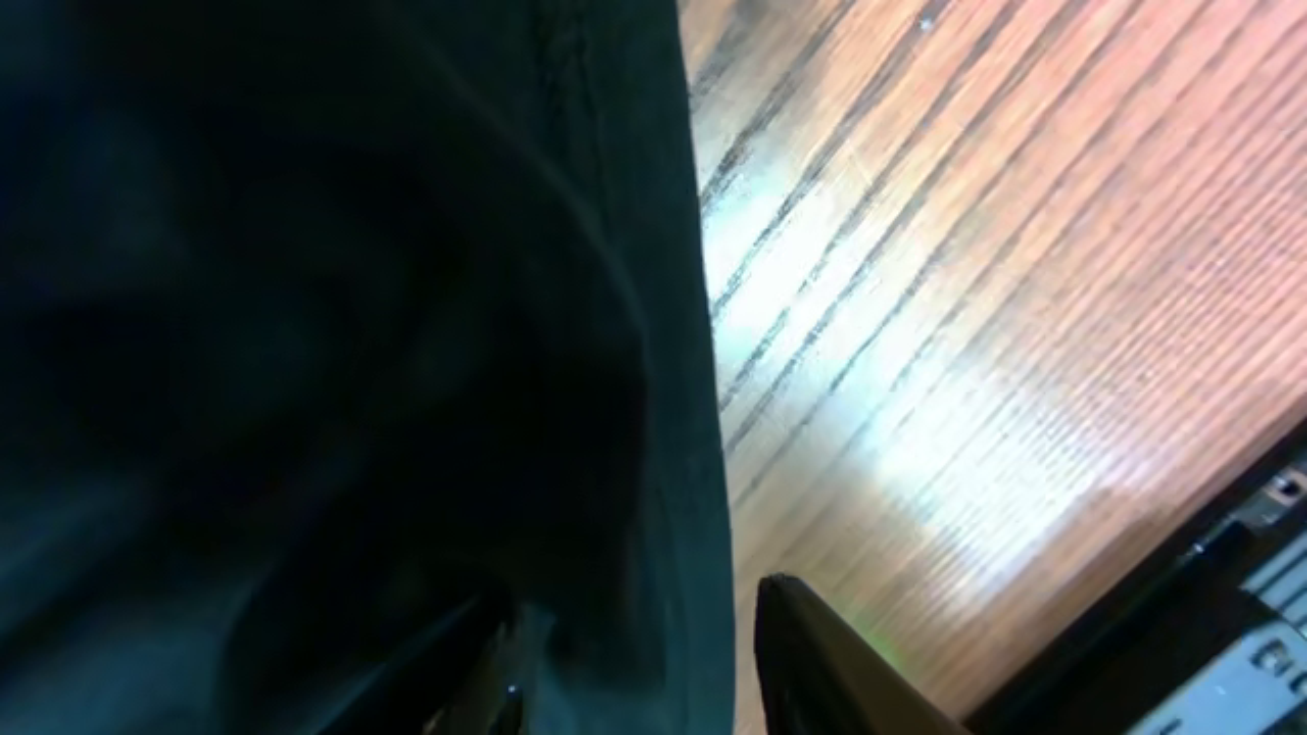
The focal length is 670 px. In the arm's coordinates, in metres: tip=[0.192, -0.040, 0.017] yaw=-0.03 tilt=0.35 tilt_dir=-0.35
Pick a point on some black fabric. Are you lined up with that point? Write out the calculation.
Black fabric: at (356, 348)
Going straight down, the gripper lands at: (602, 500)
Gap right in the picture ~ -0.033 m
Gap up in the picture ~ 0.034 m
Picture right, in the arm's axes = (cos(yaw), sin(yaw)) = (cos(-0.03), sin(-0.03)) = (1.000, -0.030)
Picture up, in the arm's axes = (-sin(yaw), cos(yaw)) = (0.030, 1.000)
Move = gap right * picture right + gap up * picture up = -0.033 * (1.000, -0.030) + 0.034 * (0.030, 1.000) = (-0.032, 0.035) m
New position = tip + move = (0.192, -0.040) + (-0.032, 0.035) = (0.160, -0.005) m
Length of the move = sqrt((-0.032)**2 + 0.035**2) = 0.047 m
Lined up (within 0.02 m)? 0.047 >= 0.02, so no
